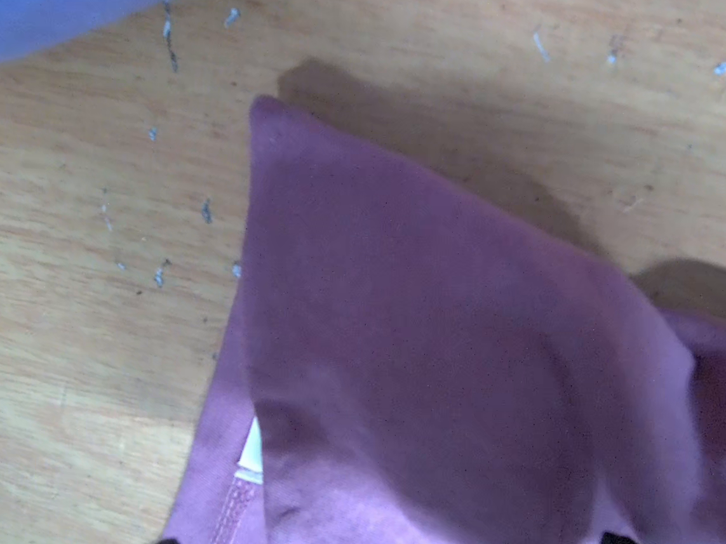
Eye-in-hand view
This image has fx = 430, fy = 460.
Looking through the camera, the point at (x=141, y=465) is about 12.6 cm away.
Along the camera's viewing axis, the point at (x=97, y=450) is 12.9 cm out.
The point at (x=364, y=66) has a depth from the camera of 10.8 cm.
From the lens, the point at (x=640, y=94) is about 9.7 cm away.
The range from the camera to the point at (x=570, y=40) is 9.9 cm.
